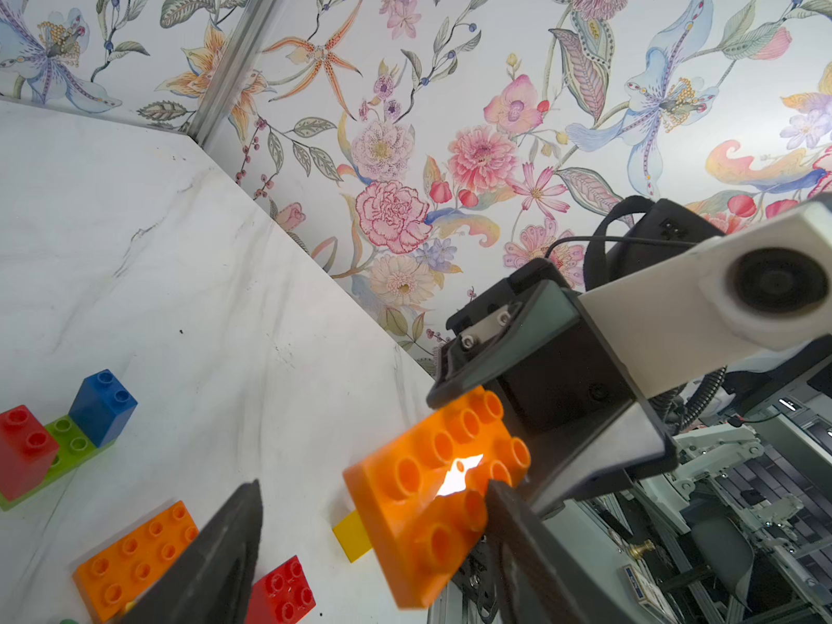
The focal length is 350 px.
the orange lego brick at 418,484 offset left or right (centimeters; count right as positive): 1.1
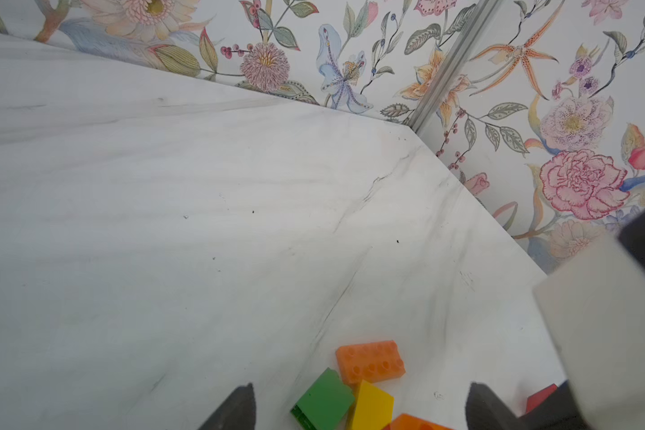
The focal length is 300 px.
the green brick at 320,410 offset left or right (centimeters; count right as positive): -3.1
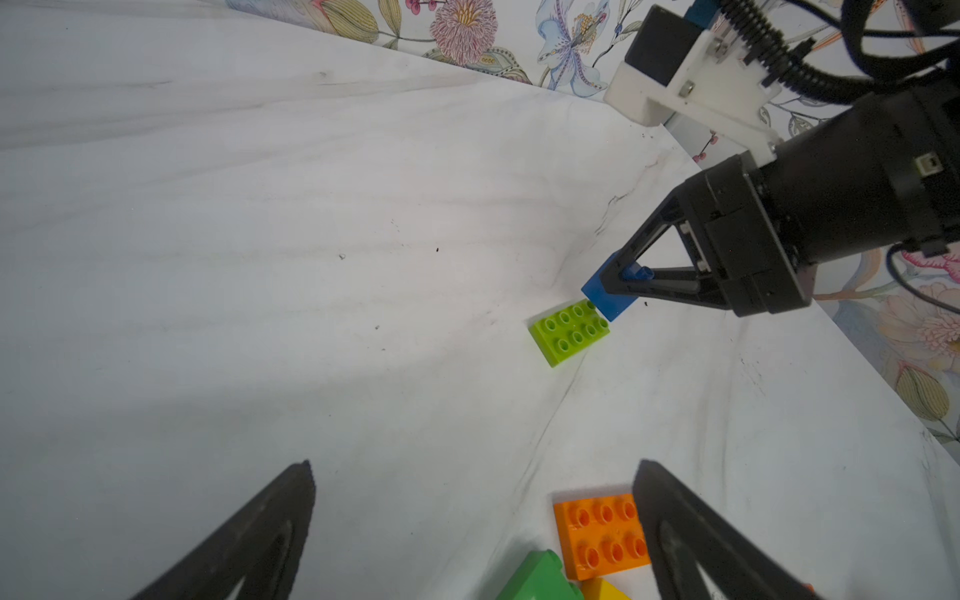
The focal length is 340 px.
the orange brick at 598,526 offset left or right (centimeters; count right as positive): 6.5
